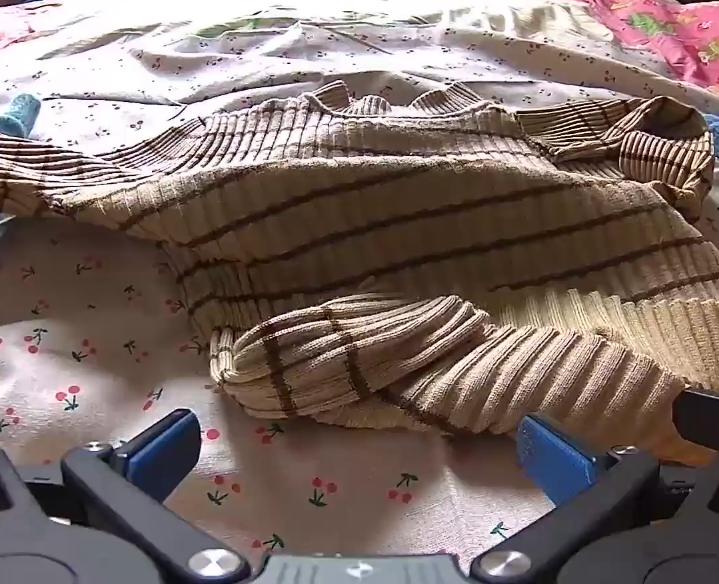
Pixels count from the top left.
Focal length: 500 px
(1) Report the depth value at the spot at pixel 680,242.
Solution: Approx. 0.274 m.
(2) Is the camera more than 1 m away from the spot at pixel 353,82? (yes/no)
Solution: No.
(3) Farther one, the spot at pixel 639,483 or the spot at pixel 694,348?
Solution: The spot at pixel 694,348.
